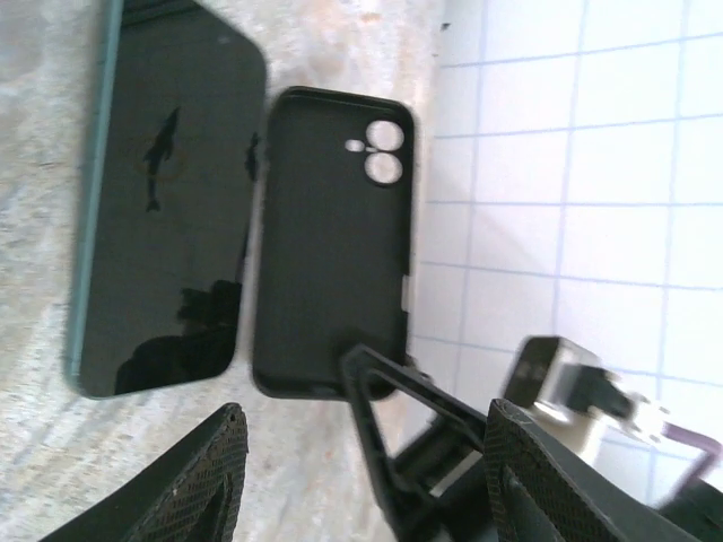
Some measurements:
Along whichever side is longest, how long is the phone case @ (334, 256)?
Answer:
0.150 m
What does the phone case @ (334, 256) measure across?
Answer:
0.075 m
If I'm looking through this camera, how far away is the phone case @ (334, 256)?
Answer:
0.216 m
